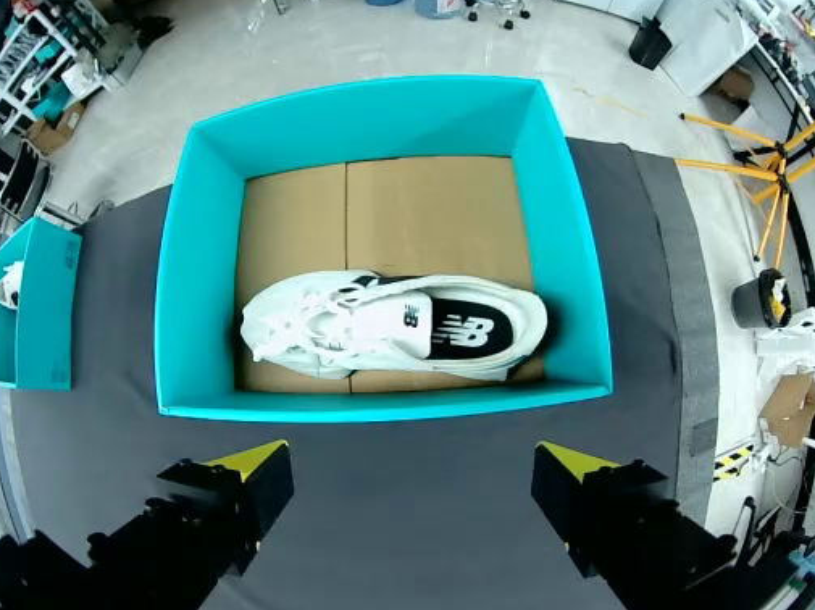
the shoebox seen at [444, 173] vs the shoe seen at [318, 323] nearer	the shoe
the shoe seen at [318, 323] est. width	73mm
